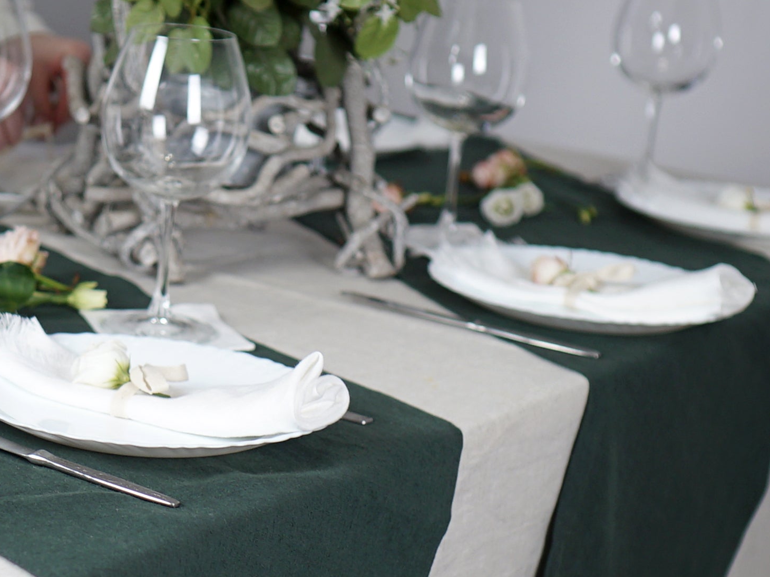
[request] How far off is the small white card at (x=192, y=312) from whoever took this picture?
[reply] 1.60 m.
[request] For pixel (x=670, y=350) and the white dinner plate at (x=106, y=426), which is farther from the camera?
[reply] Pixel (x=670, y=350).
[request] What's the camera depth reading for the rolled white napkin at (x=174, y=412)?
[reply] 1.27 m.
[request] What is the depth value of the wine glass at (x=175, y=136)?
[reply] 1.47 m.
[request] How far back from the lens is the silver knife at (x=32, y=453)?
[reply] 1.23 m.
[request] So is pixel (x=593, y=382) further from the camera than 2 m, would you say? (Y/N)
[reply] N.
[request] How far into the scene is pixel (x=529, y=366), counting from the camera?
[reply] 1.58 m.
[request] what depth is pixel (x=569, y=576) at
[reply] 1.59 m.
